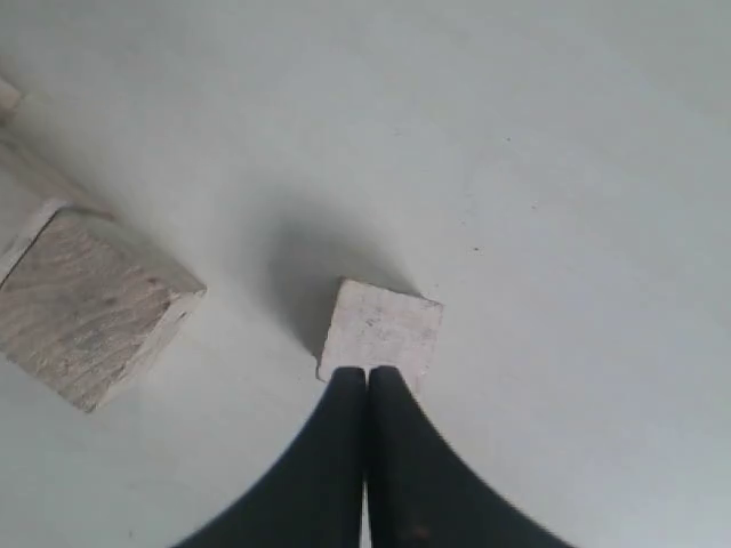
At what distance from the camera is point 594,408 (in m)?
0.248

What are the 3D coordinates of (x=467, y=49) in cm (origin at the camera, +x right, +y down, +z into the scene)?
(4.6, -8.9, 25.0)

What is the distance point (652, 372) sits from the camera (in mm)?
250

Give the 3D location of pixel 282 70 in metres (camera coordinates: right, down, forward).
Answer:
(-0.035, -0.078, 0.243)

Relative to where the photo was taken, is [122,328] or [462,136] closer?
[122,328]

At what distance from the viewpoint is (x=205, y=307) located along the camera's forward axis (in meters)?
0.239

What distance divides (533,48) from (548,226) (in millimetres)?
79

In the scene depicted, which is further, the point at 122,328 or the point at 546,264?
the point at 546,264

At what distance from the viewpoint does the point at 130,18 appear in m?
0.239

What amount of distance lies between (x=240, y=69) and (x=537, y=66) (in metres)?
0.130

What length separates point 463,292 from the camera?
9.69 inches

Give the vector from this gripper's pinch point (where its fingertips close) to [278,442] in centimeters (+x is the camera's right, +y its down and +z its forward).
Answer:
(-3.6, 4.9, 12.0)

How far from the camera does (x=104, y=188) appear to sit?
238mm

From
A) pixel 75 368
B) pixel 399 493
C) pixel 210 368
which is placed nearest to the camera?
pixel 399 493

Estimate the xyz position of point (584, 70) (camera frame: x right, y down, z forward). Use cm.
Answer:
(9.8, -8.1, 25.3)

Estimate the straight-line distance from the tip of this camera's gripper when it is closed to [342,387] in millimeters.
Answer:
18

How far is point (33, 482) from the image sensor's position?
234 millimetres

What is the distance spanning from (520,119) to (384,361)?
124 millimetres

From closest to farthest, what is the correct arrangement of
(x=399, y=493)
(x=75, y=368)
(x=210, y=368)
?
(x=399, y=493) < (x=75, y=368) < (x=210, y=368)

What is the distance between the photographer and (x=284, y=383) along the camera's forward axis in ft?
0.788

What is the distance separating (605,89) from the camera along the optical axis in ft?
0.830

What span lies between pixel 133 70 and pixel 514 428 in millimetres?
224

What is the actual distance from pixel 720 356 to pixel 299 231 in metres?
0.194

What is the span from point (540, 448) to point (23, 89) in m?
0.267

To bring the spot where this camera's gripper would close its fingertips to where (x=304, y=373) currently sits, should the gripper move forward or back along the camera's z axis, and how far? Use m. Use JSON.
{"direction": "forward", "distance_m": 0.121}

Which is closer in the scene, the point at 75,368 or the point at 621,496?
the point at 75,368

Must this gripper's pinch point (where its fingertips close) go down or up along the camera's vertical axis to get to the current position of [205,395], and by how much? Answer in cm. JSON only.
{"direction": "down", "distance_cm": 2.9}
